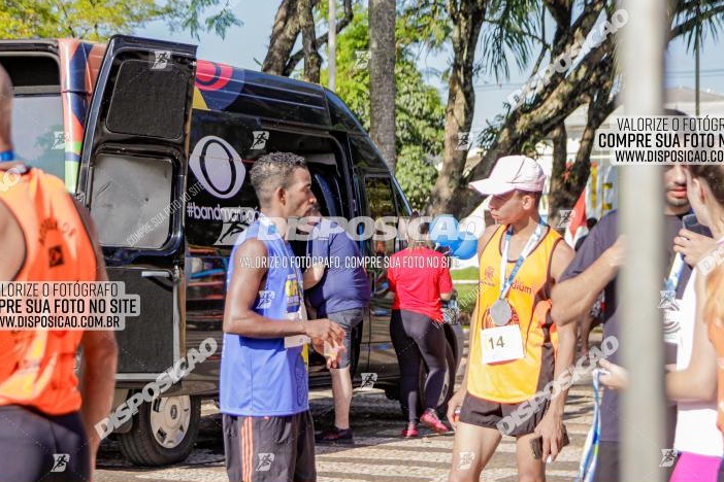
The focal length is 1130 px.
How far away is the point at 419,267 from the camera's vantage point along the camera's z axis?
10.6 meters

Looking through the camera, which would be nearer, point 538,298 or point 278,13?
point 538,298

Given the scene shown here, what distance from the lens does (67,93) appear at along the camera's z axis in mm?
7466

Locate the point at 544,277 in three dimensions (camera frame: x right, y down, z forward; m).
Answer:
(0.85, 0.17, 5.25)

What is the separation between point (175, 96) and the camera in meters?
7.79

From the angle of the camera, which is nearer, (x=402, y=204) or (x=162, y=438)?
(x=162, y=438)

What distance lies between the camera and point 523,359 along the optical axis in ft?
17.2

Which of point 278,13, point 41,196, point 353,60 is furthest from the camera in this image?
point 353,60

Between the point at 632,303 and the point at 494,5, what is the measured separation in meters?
17.0

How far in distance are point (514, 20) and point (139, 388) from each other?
11.7m

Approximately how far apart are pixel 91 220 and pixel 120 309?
4.23 metres

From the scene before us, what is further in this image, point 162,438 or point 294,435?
point 162,438

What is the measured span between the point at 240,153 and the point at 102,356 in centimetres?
575

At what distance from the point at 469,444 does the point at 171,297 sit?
10.0 ft

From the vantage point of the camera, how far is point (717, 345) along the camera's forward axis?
10.4 ft

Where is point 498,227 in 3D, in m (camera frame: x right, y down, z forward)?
(0.67, -0.07, 5.53)

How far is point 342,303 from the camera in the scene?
9.47m

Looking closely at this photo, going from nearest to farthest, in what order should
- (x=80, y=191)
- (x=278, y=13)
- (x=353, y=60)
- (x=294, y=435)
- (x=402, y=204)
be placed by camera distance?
(x=294, y=435)
(x=80, y=191)
(x=402, y=204)
(x=278, y=13)
(x=353, y=60)

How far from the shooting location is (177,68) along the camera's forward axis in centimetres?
774

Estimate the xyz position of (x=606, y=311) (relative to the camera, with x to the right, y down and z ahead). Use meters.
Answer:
(0.97, 0.28, 4.48)

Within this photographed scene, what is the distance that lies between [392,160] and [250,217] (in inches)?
257

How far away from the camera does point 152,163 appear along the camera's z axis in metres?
7.78

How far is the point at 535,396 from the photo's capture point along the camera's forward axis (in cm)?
517
